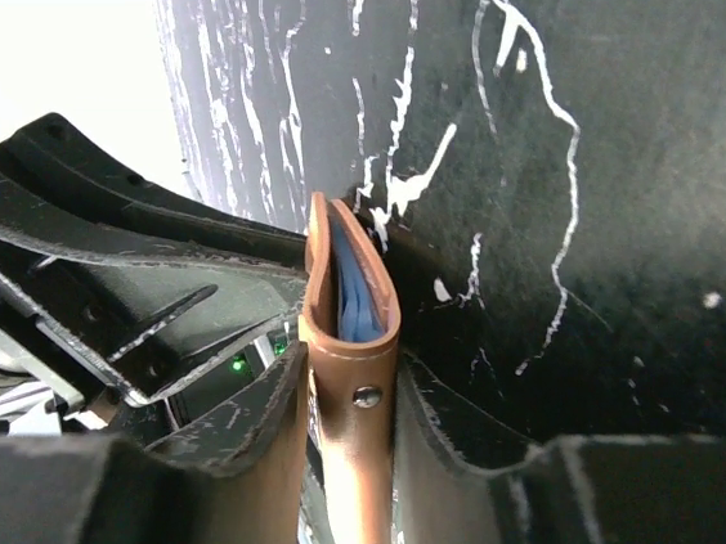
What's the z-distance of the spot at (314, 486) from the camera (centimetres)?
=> 33.7 centimetres
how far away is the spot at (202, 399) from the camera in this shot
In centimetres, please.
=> 40.1 centimetres
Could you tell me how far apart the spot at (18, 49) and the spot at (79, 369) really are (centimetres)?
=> 43.7 centimetres
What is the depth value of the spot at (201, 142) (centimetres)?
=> 41.1 centimetres
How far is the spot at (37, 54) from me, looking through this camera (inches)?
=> 18.9 inches
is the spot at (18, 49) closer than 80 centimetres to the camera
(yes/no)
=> yes
